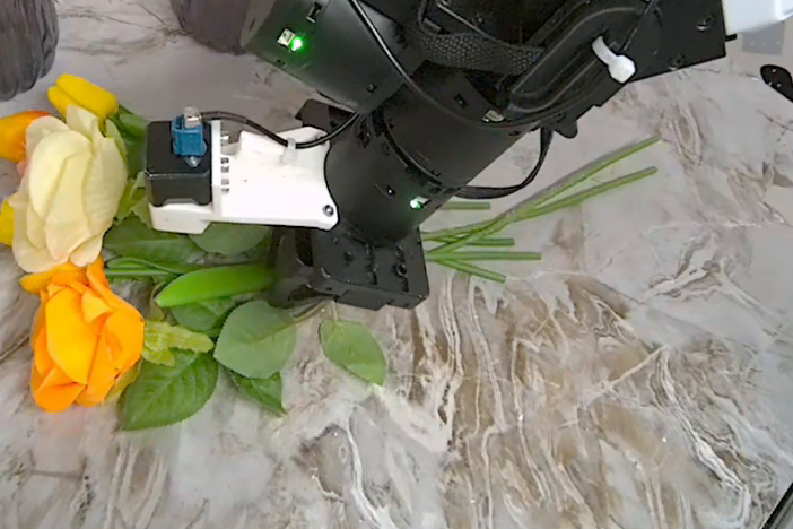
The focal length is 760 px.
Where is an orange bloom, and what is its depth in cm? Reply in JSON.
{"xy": [88, 329], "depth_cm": 38.2}
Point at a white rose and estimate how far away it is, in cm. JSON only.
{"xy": [73, 178], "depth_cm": 40.0}
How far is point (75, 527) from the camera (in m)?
0.367
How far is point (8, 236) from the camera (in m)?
0.430
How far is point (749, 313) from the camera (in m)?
0.539
